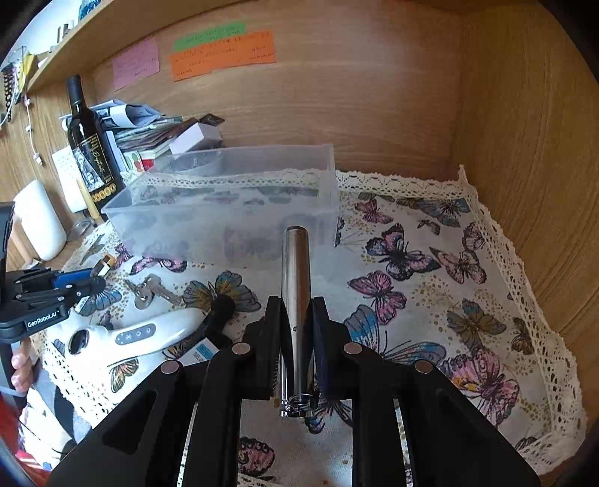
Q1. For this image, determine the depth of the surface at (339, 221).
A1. 0.275 m.

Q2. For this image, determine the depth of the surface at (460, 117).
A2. 0.262 m.

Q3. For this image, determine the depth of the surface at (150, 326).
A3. 0.158 m.

